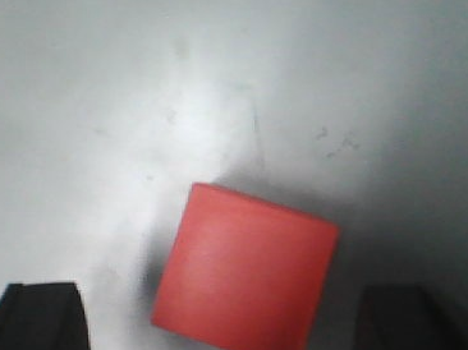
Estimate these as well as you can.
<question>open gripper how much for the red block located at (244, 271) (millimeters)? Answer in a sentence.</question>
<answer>The red block located at (244, 271) has a width of 34 mm.</answer>
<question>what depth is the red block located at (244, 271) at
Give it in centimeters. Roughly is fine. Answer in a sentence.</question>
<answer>The red block located at (244, 271) appears at a camera distance of 14 cm.</answer>
